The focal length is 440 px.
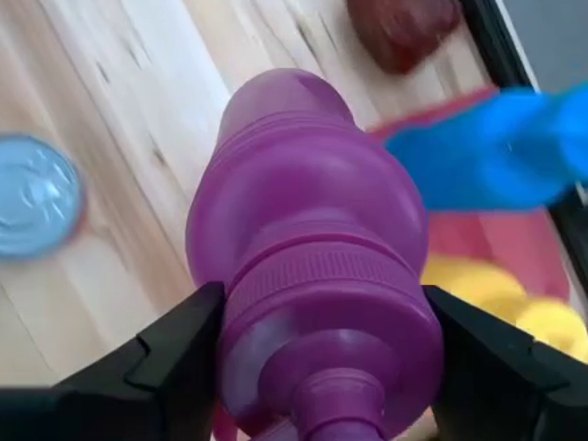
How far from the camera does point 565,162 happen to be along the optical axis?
8.75 inches

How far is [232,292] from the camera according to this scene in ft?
0.290

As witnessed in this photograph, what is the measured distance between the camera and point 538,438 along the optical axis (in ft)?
0.203

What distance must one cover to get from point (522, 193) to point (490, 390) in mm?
214

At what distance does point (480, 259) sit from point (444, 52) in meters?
0.191

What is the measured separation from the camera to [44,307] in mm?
320

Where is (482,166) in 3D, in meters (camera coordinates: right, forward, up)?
(0.106, 0.253, 0.031)

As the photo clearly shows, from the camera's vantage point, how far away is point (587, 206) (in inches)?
15.82

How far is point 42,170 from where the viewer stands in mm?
294

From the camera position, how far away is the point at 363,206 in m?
0.114

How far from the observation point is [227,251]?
4.60 inches

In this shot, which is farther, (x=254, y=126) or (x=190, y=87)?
(x=190, y=87)

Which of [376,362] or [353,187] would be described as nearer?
[376,362]

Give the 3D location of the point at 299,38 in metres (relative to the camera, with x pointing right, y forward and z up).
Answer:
(0.004, 0.372, 0.152)

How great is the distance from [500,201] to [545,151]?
4.4 centimetres

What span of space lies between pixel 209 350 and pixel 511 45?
429 mm

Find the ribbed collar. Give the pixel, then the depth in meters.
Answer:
(310,272), 0.080 meters
